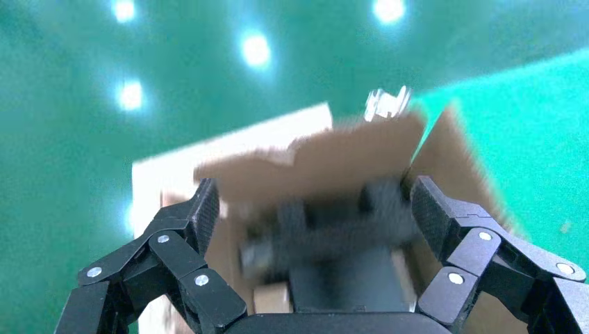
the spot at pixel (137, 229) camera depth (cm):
46.4
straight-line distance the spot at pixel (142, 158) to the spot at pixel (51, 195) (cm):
16.4
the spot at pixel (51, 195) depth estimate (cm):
49.8
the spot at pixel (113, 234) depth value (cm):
46.6
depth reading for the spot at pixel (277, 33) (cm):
55.0
